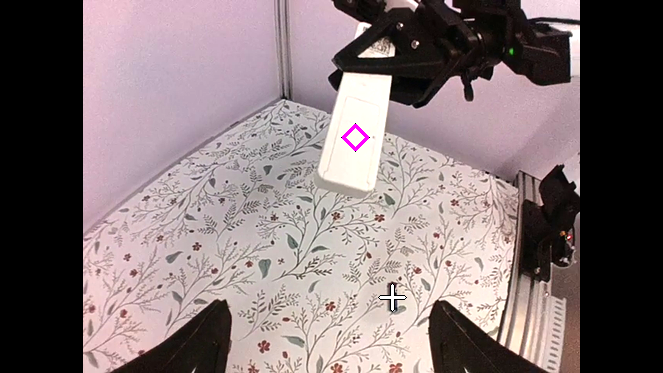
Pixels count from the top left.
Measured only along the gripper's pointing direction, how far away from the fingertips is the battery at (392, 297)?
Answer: About 7.1 inches along the axis.
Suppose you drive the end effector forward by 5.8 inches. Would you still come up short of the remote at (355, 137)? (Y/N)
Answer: N.
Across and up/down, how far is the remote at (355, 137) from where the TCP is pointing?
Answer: Go 0.6 inches right and 1.8 inches up.
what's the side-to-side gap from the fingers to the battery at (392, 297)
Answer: About 3.4 inches right, I think.
